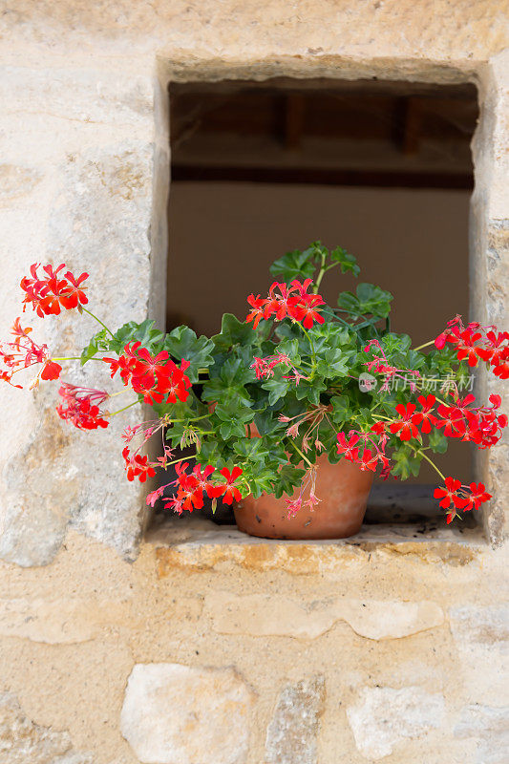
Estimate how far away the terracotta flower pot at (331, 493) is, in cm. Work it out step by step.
Edges: (233, 505), (367, 501)
True size ≈ 26.5 cm
Apparent size = √((367 - 233)² + (505 - 501)²) = 134 px
Focal length ≈ 660 px
Depth = focal length · true size / apparent size = 660 · 26.5 / 134 = 130.5 cm
